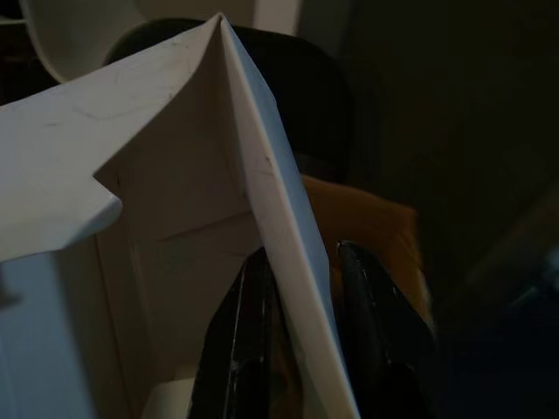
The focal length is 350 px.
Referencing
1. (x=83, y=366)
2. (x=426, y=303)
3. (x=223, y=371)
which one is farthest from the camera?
(x=426, y=303)

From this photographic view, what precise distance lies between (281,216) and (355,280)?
2.2 cm

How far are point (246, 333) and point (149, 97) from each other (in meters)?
0.054

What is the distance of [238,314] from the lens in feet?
0.233

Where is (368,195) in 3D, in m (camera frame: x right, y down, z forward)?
(0.133, -0.013, 0.538)

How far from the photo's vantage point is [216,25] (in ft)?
0.245

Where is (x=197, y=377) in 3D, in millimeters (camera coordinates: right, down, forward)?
(-15, 31, 63)

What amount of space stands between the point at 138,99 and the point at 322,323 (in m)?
0.062

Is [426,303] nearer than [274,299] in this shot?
No

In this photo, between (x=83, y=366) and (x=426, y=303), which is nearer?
(x=83, y=366)

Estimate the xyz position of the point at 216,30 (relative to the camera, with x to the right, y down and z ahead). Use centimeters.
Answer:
(-1.4, -3.7, 7.5)

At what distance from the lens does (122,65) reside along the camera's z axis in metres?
0.085

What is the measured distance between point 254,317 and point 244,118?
0.040 metres

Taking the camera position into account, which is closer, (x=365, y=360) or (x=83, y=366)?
(x=365, y=360)

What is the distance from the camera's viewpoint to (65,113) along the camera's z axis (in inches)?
3.25

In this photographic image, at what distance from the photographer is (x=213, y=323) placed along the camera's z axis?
0.071 meters

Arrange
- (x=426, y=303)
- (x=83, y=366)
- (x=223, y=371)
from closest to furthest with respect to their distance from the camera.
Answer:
(x=223, y=371)
(x=83, y=366)
(x=426, y=303)

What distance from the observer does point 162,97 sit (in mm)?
76

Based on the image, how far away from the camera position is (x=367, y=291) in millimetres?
74

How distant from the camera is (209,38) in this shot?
7.6 cm

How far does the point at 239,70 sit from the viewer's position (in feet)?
0.233

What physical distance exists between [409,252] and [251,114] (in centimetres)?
47.6
